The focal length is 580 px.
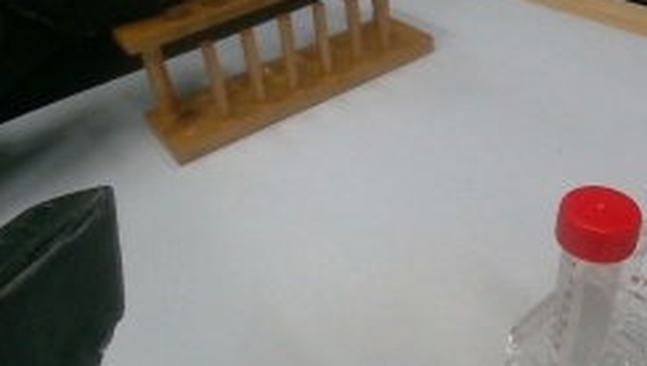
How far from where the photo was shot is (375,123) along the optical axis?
423 mm

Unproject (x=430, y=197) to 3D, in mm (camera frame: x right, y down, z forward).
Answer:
(66, 9, 352)

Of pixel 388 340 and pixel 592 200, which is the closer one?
pixel 592 200

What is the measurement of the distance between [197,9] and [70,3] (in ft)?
0.273

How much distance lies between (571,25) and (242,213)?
1.134 ft

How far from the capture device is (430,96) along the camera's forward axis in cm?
44.2

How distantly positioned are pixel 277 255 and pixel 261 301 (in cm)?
3.2

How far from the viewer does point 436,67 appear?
0.477 metres

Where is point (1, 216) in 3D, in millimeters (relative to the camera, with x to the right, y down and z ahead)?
(-218, 22, 395)

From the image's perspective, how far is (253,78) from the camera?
0.428 metres

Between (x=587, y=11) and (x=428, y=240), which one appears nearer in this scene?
(x=428, y=240)

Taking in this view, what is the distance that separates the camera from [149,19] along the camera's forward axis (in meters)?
0.411

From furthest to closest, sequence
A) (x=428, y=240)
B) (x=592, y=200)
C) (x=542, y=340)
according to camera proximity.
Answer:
(x=428, y=240), (x=542, y=340), (x=592, y=200)

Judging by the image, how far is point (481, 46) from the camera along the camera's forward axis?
495 mm

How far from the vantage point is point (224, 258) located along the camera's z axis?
1.098 feet

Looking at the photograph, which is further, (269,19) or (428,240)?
(269,19)

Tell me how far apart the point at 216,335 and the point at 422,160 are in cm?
17.6

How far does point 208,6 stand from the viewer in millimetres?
418

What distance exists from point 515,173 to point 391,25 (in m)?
0.216

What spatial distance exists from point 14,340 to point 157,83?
1.256 feet

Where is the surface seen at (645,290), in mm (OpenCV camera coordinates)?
(113, 38, 199)

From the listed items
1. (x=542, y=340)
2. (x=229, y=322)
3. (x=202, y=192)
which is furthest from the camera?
(x=202, y=192)

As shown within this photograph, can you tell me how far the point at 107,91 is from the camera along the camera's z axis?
1.702 feet
